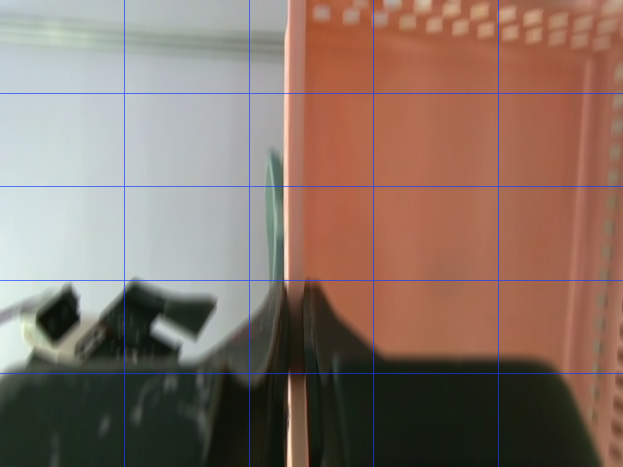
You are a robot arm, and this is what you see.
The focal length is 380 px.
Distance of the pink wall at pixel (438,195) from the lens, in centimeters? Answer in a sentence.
From where the picture was taken, the pink wall at pixel (438,195) is about 22.3cm away.

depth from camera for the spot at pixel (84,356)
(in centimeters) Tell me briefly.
The scene depth at the spot at pixel (84,356) is 39.0cm.

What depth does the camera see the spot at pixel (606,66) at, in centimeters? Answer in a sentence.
The distance from the camera to the spot at pixel (606,66) comes out to 22.9cm.

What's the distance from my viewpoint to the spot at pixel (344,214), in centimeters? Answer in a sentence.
The distance from the camera to the spot at pixel (344,214) comes out to 21.2cm.

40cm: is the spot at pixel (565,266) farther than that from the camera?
no

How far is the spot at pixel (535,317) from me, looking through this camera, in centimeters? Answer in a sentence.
The estimated depth of the spot at pixel (535,317) from the camera is 24.3cm.

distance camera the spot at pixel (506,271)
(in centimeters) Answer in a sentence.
The photo places the spot at pixel (506,271) at a depth of 23.6cm.

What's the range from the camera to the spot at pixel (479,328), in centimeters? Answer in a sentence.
The estimated depth of the spot at pixel (479,328) from the camera is 23.5cm.

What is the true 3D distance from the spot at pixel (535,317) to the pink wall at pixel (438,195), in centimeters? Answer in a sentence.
The pink wall at pixel (438,195) lies at a distance from the spot at pixel (535,317) of about 10.5cm.

